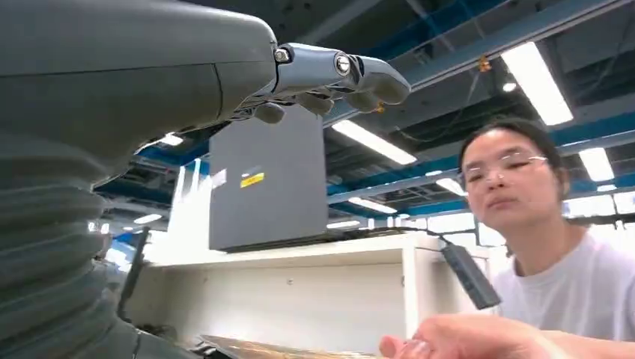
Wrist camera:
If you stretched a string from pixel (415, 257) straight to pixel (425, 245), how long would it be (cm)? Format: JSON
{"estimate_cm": 2.1}
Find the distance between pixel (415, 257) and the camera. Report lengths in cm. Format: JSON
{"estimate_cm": 33.3}
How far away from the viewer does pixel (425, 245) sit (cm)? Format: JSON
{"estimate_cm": 34.4}
